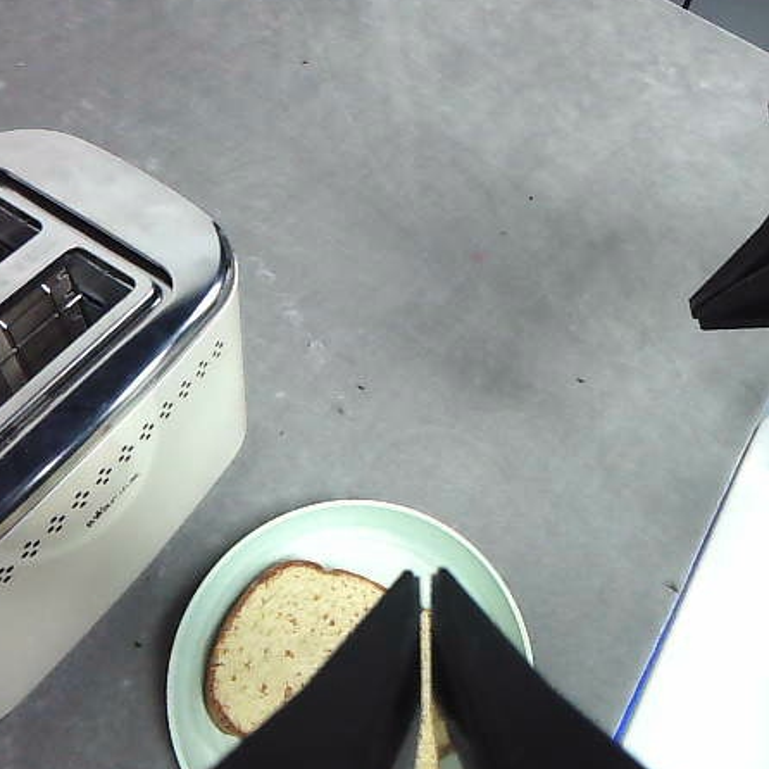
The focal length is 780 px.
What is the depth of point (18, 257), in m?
0.347
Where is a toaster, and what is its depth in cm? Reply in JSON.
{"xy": [52, 487], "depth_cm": 30.7}
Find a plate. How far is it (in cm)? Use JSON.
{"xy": [361, 523], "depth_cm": 50.0}
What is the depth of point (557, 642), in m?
0.488
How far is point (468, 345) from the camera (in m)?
0.593
